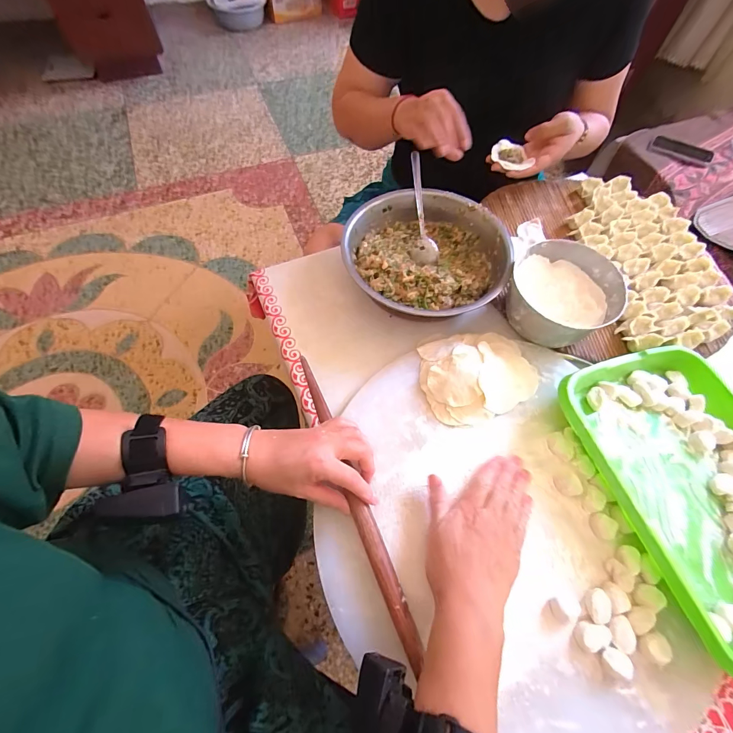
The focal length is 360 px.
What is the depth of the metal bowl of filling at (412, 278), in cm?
55.4
